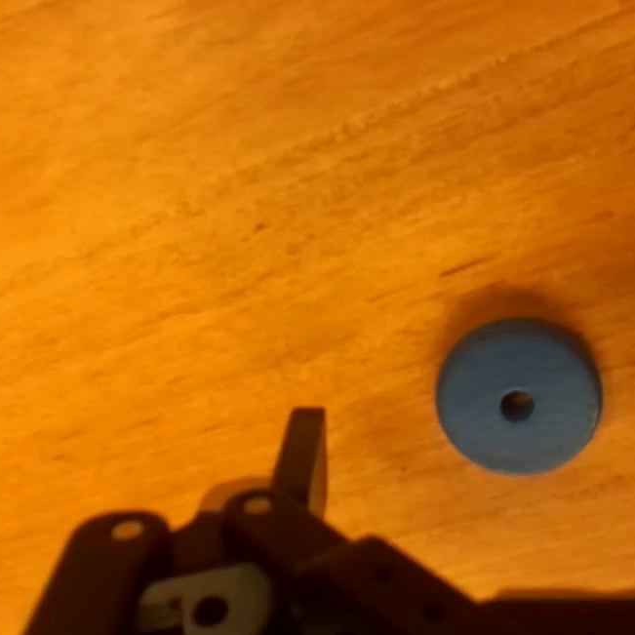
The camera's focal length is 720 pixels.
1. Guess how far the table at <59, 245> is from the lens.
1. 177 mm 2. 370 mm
1. 177 mm
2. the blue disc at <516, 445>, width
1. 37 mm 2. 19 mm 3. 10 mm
1. 37 mm
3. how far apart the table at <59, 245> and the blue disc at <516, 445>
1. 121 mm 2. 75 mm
1. 121 mm
